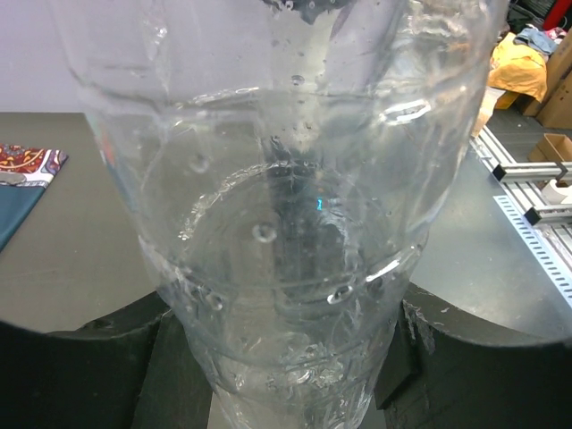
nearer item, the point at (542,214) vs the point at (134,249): The point at (134,249).
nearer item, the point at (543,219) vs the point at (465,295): The point at (465,295).
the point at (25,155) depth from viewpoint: 62.4 centimeters.
